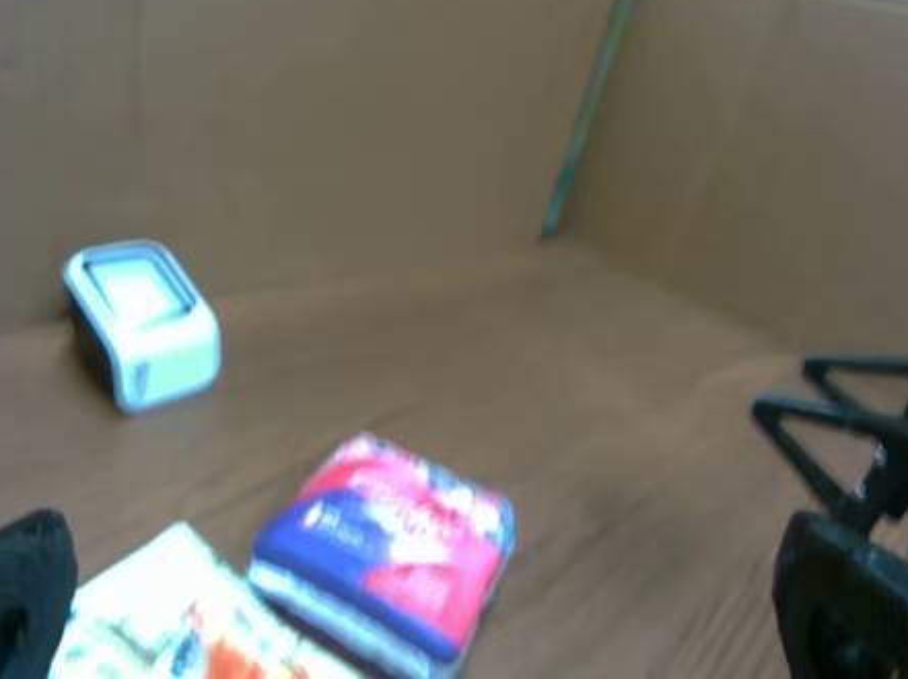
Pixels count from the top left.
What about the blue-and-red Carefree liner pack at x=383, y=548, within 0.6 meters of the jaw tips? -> yes
